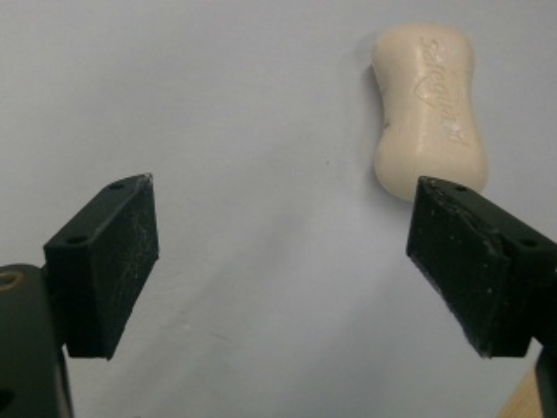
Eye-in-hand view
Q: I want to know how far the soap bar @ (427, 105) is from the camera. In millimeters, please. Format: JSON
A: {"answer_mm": 173}
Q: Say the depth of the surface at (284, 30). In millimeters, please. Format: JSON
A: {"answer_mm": 213}
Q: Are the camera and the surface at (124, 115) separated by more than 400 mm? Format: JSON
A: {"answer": false}
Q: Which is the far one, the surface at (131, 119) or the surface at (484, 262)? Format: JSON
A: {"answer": "surface at (131, 119)"}
